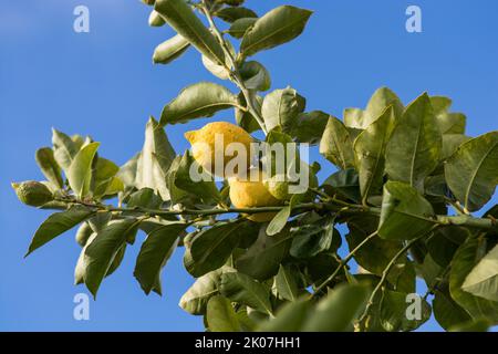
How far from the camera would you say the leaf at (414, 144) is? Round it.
1.2 metres
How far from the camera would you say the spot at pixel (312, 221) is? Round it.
1.3 metres
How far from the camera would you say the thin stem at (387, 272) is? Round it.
1.2 metres
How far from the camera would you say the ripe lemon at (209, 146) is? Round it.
1.2 metres
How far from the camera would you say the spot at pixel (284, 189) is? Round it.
1.2 metres
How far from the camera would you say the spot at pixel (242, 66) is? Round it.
1.4 metres
